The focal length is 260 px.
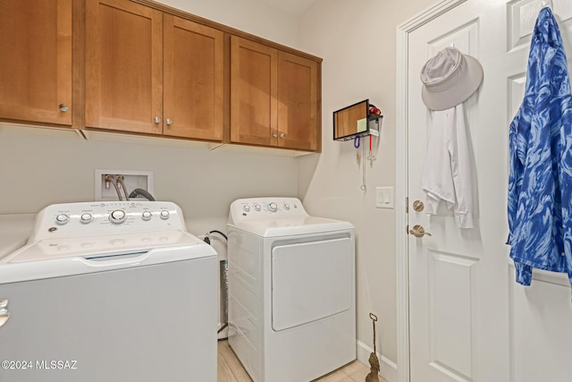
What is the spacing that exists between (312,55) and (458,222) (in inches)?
70.5

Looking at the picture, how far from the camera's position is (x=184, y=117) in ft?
5.39

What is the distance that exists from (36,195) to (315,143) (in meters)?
1.90

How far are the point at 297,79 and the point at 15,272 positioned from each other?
1.98 meters

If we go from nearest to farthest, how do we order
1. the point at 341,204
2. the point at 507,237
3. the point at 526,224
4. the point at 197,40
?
the point at 526,224, the point at 507,237, the point at 197,40, the point at 341,204

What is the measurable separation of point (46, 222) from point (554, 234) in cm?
218

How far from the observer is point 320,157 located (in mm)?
2246

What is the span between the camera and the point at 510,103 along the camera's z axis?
113 centimetres

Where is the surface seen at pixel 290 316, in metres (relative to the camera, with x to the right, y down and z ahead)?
(0.03, 0.73, 1.54)

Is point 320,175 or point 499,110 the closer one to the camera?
point 499,110

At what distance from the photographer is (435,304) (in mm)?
1418

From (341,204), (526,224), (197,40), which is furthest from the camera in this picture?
(341,204)

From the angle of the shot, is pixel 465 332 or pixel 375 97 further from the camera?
pixel 375 97

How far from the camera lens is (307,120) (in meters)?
2.18

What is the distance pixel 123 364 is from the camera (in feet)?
3.20

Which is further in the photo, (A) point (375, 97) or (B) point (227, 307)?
(B) point (227, 307)

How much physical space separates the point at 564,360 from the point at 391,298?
2.49 feet

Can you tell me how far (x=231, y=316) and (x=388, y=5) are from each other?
7.80ft

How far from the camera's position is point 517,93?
111 centimetres

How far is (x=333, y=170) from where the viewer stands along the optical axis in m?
2.09

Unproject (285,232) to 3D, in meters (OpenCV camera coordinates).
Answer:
(0.00, 0.24, 1.53)

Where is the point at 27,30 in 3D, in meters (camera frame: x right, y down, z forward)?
(-1.24, -0.77, 1.26)

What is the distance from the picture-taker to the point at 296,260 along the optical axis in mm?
1557
